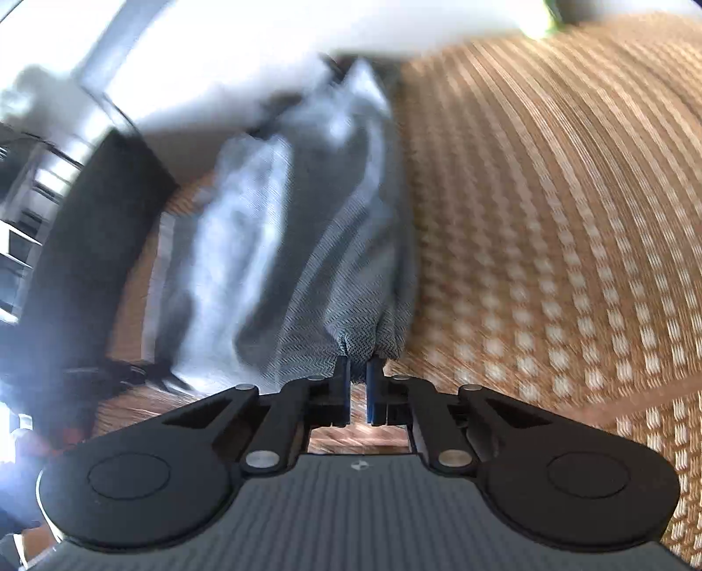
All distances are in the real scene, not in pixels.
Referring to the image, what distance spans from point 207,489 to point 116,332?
615 millimetres

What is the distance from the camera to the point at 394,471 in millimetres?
55

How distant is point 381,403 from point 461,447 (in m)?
0.036

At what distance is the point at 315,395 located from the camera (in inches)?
3.79

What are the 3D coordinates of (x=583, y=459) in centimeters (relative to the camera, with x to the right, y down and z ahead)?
(4.8, 3.4, 4.8)

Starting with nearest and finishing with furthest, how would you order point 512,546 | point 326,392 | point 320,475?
1. point 512,546
2. point 320,475
3. point 326,392

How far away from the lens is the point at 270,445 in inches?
2.46

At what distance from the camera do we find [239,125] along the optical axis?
1.601 ft

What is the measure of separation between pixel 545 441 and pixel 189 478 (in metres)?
0.073

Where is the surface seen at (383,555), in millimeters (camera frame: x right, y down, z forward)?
(5, 38, 36)

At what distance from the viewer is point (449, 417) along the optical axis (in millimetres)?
73

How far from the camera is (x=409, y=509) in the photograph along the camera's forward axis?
4.5 centimetres

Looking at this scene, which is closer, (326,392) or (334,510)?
(334,510)

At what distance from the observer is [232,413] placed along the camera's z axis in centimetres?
7.4

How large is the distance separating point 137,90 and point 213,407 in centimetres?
65.2

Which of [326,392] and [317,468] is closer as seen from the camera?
[317,468]

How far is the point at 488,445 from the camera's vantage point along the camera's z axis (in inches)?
2.56
